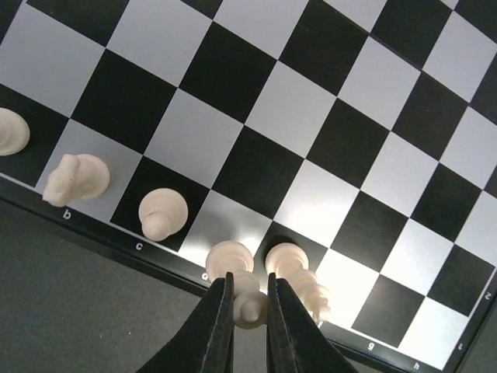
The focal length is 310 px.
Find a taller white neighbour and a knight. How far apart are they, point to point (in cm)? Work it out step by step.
Taller white neighbour: pixel (299, 276), depth ≈ 11.5 cm
Knight: pixel (74, 179), depth ≈ 10.1 cm
Offset in the image plane ≈ 8.5 cm
Depth offset = 11.5 − 10.1 = 1.4 cm
Total distance = √(offset in the image plane² + depth offset²) = √(8.5² + 1.4²) = 8.6 cm
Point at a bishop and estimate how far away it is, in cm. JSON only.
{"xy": [162, 214], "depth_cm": 10.2}
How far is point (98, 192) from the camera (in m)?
0.121
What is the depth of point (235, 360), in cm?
16.1
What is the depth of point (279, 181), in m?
0.137
